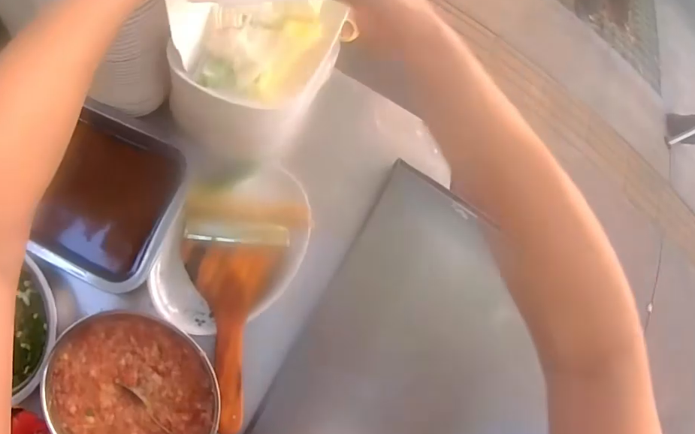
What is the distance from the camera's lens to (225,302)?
1.600ft

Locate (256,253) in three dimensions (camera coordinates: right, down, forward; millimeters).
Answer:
(-103, 42, 518)

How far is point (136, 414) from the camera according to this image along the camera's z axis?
38.7cm

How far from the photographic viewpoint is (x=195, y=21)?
1.269 feet

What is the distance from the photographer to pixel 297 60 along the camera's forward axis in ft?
1.389

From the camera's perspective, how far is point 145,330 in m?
0.405

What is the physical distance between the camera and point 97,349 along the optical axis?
0.386 metres

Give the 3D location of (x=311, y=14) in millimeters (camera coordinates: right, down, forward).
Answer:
(-33, -207, 439)

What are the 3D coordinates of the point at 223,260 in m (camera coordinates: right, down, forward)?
(-0.138, 0.049, 0.503)

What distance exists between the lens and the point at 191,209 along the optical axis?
1.648 feet

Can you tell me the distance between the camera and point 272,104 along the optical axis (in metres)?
0.412

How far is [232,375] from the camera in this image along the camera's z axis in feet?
1.531
